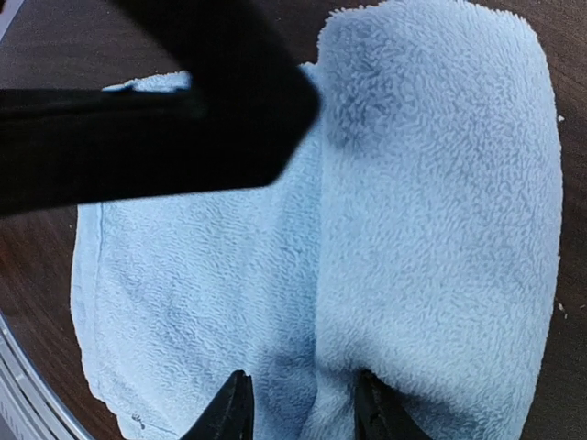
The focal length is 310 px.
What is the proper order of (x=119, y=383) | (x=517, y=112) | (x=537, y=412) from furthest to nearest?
(x=119, y=383)
(x=537, y=412)
(x=517, y=112)

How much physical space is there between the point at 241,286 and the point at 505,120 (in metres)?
0.094

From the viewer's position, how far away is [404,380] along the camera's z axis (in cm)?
7.1

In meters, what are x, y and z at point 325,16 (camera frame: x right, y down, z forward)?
(0.012, -0.093, 0.122)

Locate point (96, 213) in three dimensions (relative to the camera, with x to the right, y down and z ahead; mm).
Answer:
(-94, -2, 125)

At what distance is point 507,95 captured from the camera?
0.059 meters

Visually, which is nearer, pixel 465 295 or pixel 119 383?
pixel 465 295

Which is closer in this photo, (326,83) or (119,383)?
(326,83)

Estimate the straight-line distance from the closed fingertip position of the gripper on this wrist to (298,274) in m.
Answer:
0.037

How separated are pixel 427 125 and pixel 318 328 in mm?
63

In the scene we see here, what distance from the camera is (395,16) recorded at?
0.066 meters

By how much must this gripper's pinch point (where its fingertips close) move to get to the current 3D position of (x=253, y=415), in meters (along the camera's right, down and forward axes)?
(-0.017, 0.015, 0.001)

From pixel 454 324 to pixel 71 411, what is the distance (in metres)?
0.238

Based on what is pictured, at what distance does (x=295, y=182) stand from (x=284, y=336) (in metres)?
0.051

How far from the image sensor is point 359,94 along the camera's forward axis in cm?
7.4

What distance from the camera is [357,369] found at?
8.0cm

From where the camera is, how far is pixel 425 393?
0.222 ft

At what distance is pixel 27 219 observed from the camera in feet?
0.567

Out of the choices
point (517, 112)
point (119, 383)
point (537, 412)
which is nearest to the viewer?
point (517, 112)

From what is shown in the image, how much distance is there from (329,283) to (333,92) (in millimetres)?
51

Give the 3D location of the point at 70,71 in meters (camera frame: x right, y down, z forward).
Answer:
(-0.176, -0.114, 0.177)

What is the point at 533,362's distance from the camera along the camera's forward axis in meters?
0.058

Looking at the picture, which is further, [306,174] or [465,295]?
[306,174]

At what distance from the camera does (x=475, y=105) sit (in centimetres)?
6.3

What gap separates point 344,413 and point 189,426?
0.206 feet

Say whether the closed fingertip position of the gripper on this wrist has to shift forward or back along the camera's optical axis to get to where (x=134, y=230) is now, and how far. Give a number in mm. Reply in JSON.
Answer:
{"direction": "forward", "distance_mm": 28}

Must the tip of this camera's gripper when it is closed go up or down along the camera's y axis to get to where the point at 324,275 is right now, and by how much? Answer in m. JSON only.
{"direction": "up", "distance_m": 0.039}
